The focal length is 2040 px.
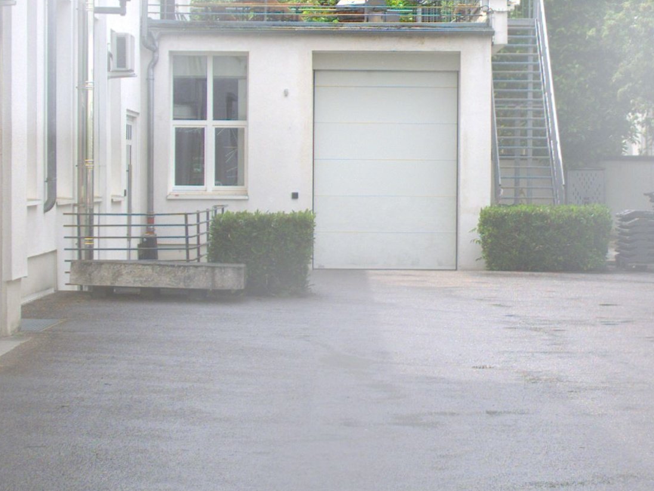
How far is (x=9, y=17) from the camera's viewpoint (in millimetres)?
16874

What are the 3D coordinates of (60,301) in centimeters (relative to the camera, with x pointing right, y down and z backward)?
(-272, 57, -2100)

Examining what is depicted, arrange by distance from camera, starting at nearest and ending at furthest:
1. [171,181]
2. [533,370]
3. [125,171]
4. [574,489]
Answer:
1. [574,489]
2. [533,370]
3. [125,171]
4. [171,181]

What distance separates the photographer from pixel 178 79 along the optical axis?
3377 centimetres

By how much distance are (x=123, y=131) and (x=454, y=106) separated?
823 cm

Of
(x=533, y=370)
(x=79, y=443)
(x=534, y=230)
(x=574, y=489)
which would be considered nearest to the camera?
(x=574, y=489)

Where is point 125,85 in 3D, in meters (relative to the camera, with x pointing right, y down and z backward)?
(-2.75, -2.17, -27.88)

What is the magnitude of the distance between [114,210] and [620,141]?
19.3 meters

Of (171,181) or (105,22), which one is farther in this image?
(171,181)

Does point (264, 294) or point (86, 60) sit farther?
point (86, 60)

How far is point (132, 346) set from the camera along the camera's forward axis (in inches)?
632

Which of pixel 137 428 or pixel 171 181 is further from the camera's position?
pixel 171 181

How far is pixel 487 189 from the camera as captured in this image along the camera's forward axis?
33.7 meters

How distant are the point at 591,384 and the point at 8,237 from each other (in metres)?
5.36

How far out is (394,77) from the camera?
1355 inches

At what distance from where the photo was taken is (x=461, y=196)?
113ft

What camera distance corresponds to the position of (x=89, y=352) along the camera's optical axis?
604 inches

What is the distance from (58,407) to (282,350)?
448cm

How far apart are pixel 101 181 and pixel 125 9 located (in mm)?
3774

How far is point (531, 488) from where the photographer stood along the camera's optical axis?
30.3 feet

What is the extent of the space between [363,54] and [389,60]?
0.46 meters

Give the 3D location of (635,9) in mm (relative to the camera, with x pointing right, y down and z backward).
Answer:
(5981, -4545, -39446)

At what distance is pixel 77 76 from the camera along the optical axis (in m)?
25.0
